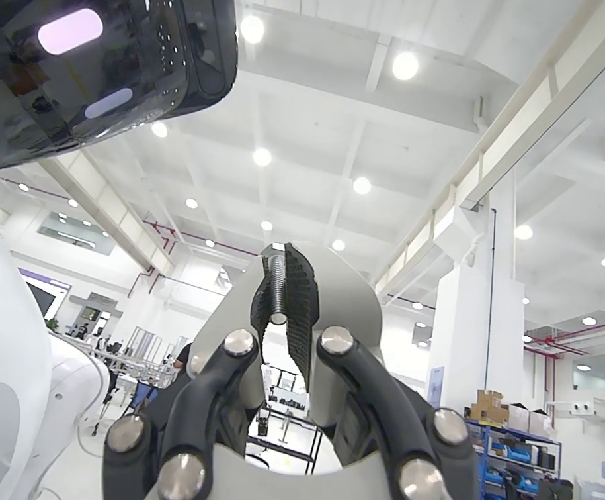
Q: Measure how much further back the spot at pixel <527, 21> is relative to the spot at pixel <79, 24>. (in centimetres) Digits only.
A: 290
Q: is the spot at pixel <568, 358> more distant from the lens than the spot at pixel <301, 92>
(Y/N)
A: Y
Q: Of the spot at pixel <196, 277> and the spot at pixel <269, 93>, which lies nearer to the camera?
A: spot at pixel <269, 93>
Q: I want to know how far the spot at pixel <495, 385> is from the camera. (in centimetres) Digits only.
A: 408
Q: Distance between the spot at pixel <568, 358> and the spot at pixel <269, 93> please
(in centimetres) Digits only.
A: 887
